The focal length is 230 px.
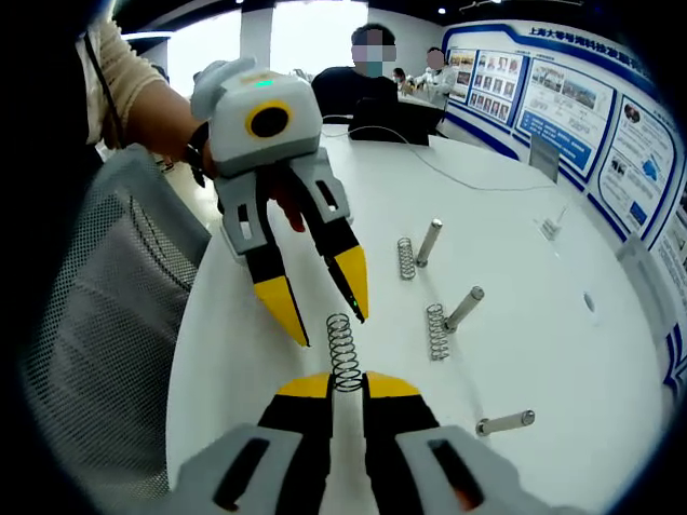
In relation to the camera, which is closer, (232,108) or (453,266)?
(232,108)

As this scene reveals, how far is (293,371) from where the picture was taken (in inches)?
6.20

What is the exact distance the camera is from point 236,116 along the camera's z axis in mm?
98

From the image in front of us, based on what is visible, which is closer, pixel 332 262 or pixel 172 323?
pixel 332 262

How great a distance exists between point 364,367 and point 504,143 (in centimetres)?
313.0

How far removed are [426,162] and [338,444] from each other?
1.731ft

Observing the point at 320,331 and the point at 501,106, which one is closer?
the point at 320,331

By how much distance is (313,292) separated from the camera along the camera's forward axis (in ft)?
0.692

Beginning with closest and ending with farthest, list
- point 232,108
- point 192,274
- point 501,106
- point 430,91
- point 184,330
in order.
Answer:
1. point 232,108
2. point 184,330
3. point 192,274
4. point 430,91
5. point 501,106

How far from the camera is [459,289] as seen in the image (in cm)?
22.3

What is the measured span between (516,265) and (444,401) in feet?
0.755

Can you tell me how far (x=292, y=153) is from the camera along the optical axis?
0.491 feet

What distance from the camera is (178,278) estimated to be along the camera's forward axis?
9.85 inches

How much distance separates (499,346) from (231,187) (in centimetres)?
27.4

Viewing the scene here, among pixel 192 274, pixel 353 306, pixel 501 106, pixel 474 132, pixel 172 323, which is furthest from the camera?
pixel 474 132

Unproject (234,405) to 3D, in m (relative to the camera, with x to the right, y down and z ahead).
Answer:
(-0.084, 0.111, 0.132)

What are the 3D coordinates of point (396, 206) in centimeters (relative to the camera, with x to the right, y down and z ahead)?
(7.8, -7.5, 32.2)

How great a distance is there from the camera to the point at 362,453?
116 mm

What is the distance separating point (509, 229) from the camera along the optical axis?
320 mm

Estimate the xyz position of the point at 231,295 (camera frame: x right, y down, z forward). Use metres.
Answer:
(-0.109, 0.036, 0.201)

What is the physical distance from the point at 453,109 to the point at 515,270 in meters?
4.106

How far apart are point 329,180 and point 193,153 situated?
0.490 feet

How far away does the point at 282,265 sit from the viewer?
13.6 cm
